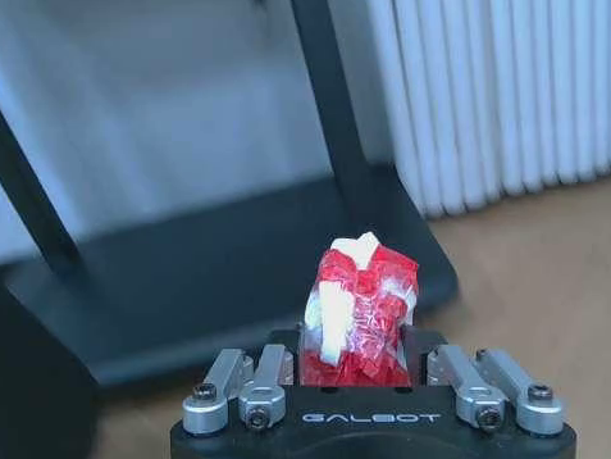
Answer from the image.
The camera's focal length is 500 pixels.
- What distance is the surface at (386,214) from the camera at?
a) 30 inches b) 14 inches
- a)
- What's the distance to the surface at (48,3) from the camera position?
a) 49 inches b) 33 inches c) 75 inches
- b)
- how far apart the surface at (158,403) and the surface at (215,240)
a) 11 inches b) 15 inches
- a)
